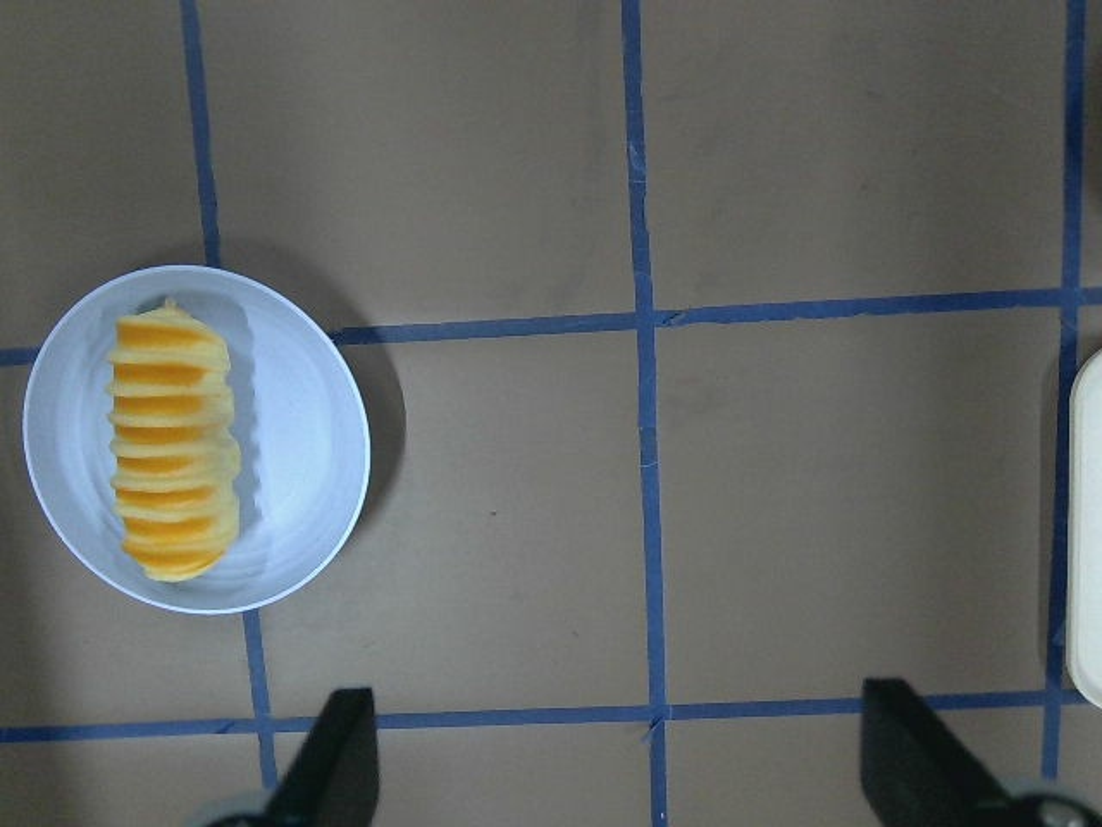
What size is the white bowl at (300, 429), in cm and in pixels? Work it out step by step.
True size: about 19.9 cm
Edge pixels: (68, 312), (322, 566)
Apparent size = sqrt((322 - 68)^2 + (566 - 312)^2) = 359 px
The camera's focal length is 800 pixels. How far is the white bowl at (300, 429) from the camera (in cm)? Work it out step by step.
Depth = focal length * true size / apparent size = 800 * 19.9 / 359 = 44.3 cm
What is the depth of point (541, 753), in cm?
49.9
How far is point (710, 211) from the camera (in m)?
0.448
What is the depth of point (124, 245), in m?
0.464
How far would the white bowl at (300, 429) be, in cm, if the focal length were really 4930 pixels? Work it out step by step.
Depth = focal length * true size / apparent size = 4930 * 19.9 / 359 = 273.3 cm
